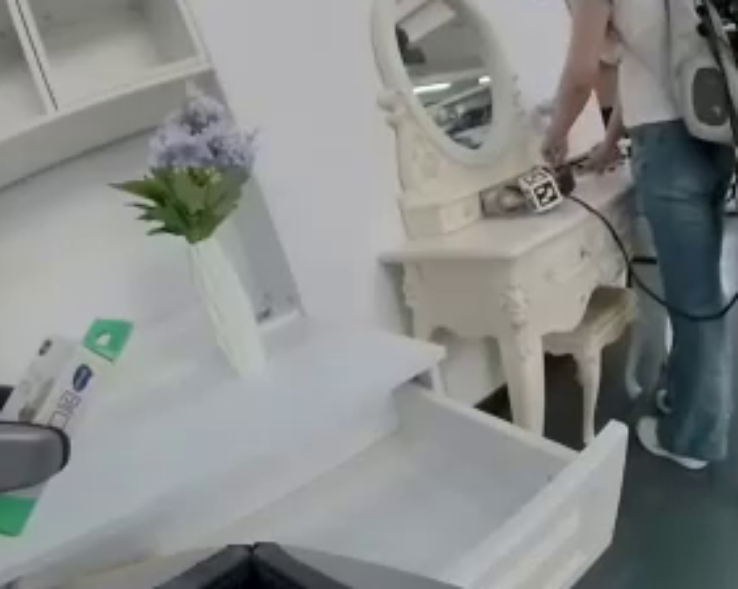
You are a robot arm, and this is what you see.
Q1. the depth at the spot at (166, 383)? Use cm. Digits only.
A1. 62.1

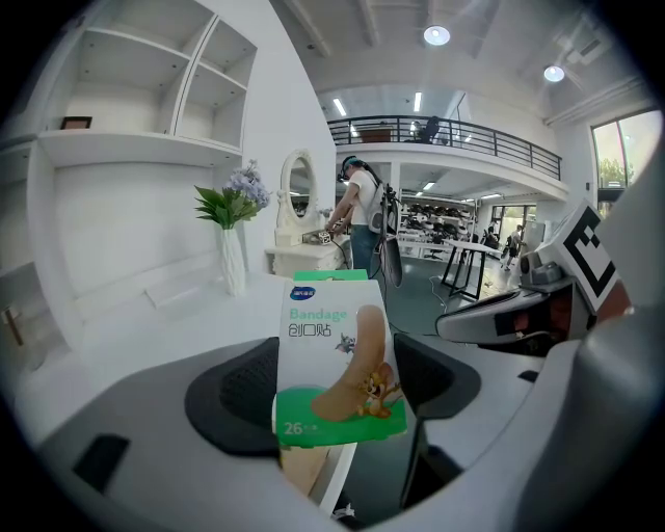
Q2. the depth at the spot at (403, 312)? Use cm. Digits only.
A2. 168.2

